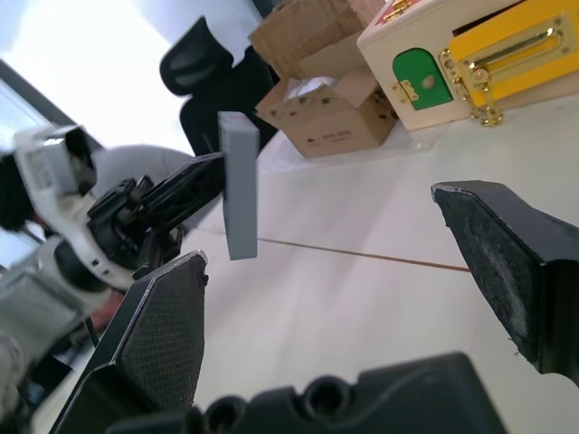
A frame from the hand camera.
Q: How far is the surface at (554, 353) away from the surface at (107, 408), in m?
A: 0.080 m
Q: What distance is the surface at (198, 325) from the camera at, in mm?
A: 90 mm
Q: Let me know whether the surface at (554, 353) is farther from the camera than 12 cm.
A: No
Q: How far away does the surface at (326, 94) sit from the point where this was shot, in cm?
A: 45.3 cm
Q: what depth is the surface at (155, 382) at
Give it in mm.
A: 68 mm
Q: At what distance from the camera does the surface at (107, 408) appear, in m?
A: 0.061 m
